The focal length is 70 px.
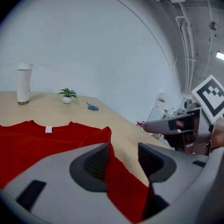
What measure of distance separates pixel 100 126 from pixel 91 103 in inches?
11.97

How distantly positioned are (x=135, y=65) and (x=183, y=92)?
499.0 cm

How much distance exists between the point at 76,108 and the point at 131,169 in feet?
1.250

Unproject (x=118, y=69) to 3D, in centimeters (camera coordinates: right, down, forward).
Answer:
(7.0, -52.7, 72.9)

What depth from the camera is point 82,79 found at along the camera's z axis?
613 mm

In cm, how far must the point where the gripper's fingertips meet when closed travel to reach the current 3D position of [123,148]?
12.1

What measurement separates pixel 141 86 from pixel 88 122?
107.9cm

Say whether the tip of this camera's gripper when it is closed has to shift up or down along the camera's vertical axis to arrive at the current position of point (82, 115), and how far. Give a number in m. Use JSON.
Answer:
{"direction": "up", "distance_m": 0.035}

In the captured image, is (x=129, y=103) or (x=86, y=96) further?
(x=129, y=103)

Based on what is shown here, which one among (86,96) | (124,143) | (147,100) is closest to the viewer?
(124,143)

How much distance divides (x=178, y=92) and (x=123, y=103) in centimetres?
383.1

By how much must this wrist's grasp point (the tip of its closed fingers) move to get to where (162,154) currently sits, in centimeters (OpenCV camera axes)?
(2.3, -0.9, -6.0)

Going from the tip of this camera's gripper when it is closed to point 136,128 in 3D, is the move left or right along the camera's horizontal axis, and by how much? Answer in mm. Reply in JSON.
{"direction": "right", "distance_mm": 120}

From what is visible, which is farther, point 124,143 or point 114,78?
point 114,78

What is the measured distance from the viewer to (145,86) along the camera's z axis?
3.542ft

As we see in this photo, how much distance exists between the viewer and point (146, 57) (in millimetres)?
803

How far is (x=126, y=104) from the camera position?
1.061m

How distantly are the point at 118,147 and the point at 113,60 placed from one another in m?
0.832

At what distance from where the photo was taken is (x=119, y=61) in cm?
68.0

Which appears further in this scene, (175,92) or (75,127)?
(175,92)

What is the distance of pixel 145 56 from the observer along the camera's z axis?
0.778m

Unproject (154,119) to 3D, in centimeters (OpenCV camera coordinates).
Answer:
(112.9, 21.2, 155.0)

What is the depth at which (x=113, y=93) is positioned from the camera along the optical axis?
85.6 cm

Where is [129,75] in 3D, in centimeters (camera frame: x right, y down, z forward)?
(23.1, -51.1, 83.7)

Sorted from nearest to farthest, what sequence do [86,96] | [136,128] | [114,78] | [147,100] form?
[136,128] < [86,96] < [114,78] < [147,100]

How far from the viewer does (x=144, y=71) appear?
915 millimetres

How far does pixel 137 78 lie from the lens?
0.918m
